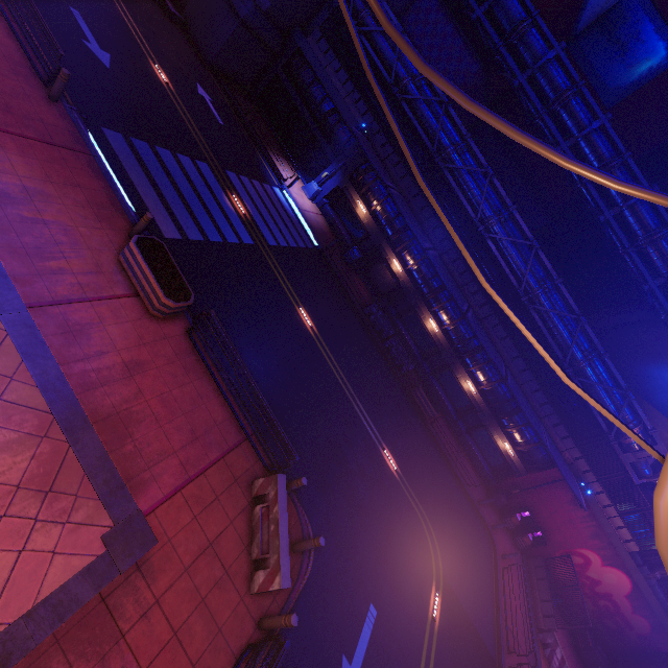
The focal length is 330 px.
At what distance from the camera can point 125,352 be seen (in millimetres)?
8211

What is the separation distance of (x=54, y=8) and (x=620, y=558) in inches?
1628

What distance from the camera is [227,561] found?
25.2 feet

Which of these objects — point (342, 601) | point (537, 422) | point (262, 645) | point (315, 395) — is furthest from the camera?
point (537, 422)

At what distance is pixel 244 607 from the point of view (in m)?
7.50

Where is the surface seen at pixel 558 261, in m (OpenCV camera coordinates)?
(26.01, -8.39, 38.62)

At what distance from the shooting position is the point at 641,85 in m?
25.9

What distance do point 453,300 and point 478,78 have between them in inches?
610

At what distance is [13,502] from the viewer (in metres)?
5.48

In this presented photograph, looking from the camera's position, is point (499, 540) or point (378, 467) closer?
point (378, 467)

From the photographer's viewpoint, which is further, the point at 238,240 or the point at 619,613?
the point at 619,613

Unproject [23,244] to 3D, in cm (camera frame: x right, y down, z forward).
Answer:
(-703, -202, 756)

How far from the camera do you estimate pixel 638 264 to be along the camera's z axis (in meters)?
20.3

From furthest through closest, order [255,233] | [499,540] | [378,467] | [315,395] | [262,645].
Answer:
[499,540] > [255,233] > [378,467] > [315,395] > [262,645]

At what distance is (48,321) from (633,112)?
3923cm

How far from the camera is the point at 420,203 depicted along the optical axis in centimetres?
2275

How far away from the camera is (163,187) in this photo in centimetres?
1270

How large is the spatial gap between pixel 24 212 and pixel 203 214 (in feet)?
21.5

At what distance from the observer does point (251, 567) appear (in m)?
8.05

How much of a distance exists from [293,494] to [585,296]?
39769 mm

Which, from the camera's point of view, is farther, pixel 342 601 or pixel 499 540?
pixel 499 540

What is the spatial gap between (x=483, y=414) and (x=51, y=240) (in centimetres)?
2486

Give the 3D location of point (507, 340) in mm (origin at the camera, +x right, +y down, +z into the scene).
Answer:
(11601, 453, 22297)
